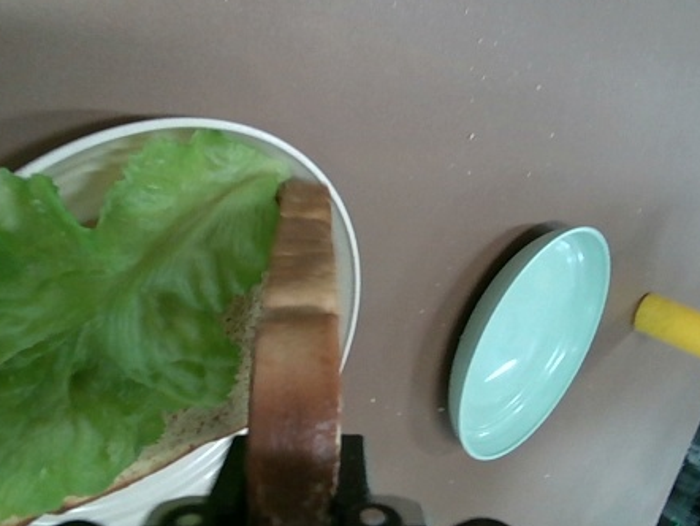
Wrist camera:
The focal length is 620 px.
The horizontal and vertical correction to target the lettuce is 78 mm left and 26 mm up.
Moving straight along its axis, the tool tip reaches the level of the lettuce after 34 mm.
